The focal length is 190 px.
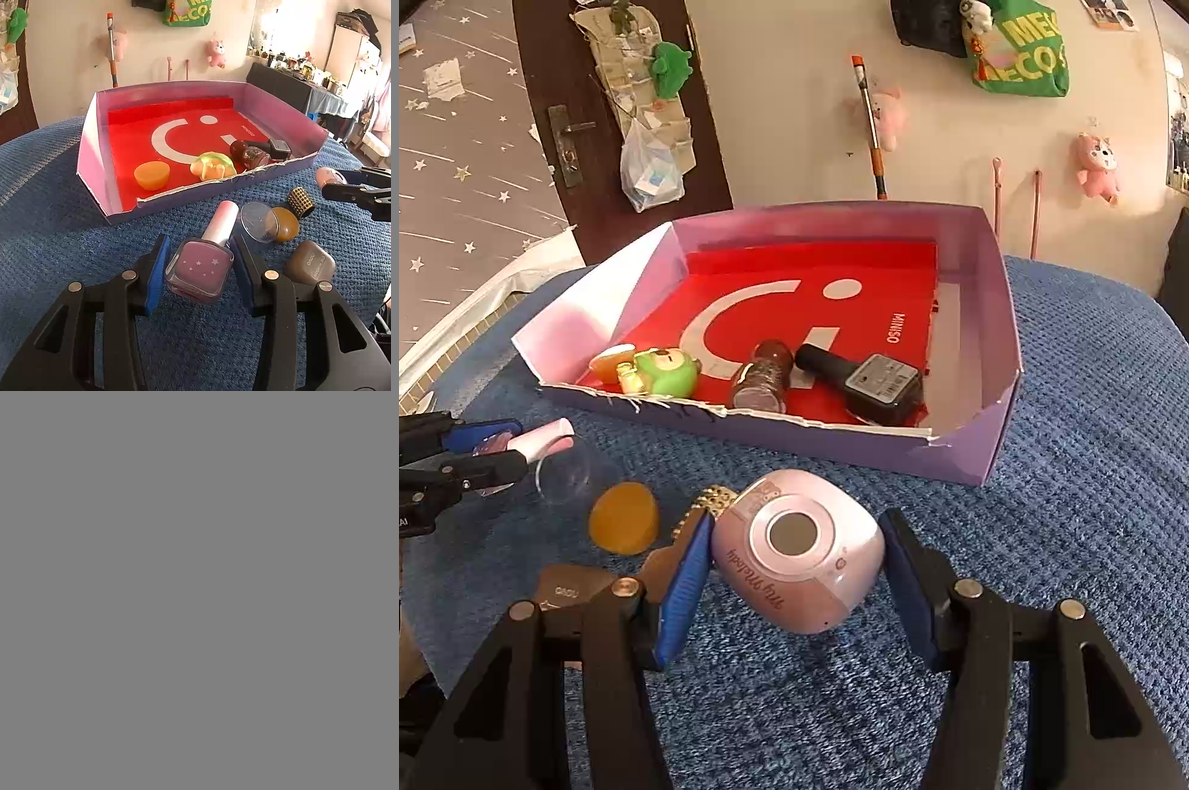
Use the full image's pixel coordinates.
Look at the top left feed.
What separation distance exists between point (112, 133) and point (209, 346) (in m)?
0.302

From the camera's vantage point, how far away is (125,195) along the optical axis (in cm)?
18.7

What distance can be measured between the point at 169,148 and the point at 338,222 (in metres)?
0.255

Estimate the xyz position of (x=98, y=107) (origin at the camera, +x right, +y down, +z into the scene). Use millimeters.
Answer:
(-164, -147, 257)

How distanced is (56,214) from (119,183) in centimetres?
8.2

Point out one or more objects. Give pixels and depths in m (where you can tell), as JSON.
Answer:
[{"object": "brown flat case", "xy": [312, 263], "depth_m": 0.133}, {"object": "pink nail polish bottle", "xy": [200, 270], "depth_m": 0.098}, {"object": "cardboard box", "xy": [92, 168]}, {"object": "clear plastic dome", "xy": [256, 222]}, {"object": "blue cloth", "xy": [35, 225]}]

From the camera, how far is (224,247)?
0.381ft

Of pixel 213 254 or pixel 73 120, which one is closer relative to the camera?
pixel 213 254

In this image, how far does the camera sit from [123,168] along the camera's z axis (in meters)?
0.215

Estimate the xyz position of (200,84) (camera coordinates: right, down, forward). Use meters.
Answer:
(0.009, -0.211, 0.310)

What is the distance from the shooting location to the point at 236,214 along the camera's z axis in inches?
5.35

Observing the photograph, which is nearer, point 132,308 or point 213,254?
point 132,308

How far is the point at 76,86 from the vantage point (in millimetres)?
941

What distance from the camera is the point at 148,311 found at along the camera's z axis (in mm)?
64

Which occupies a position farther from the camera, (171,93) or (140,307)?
(171,93)

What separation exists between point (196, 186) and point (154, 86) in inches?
9.17

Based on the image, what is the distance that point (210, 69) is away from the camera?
48.93 inches

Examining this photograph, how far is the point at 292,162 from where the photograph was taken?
20.4cm
